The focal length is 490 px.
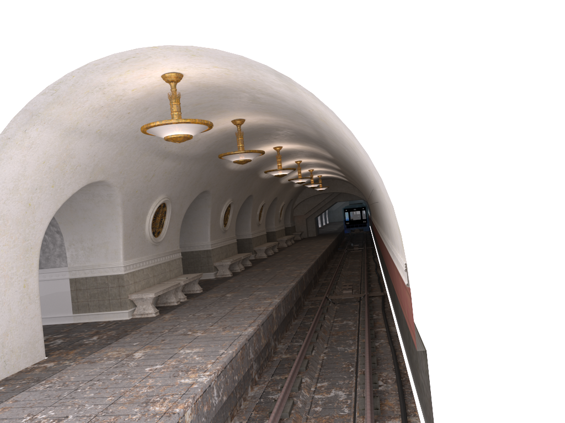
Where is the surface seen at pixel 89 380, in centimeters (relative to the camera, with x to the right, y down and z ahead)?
(-252, 220, 637)

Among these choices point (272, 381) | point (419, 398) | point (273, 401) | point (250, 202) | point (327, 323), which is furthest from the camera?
point (250, 202)

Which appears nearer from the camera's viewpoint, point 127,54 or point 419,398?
point 127,54

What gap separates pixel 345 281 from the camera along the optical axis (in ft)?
66.9

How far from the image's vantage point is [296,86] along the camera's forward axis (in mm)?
5768

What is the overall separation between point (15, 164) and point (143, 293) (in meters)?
4.64

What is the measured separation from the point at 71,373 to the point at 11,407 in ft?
3.89

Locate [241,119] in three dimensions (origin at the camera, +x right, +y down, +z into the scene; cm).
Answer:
(-86, -196, 1038)

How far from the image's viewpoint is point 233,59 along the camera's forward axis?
230 inches

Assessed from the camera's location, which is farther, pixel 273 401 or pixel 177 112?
pixel 273 401

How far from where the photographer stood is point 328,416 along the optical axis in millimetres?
7236

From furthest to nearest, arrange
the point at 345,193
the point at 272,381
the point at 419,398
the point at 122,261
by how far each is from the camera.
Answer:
the point at 345,193
the point at 122,261
the point at 272,381
the point at 419,398

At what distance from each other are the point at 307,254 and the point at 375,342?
37.4ft

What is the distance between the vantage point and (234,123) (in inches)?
412

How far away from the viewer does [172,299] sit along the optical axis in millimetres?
11704

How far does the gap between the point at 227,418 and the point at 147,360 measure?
141cm

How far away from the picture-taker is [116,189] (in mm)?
9662

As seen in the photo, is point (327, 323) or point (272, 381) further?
point (327, 323)

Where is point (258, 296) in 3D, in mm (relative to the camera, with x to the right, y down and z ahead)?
(-573, 2036, 11685)

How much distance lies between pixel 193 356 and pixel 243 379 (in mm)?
1246

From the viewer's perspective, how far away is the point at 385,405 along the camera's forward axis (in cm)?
711

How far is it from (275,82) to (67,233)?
6.55m

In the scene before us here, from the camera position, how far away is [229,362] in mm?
6776
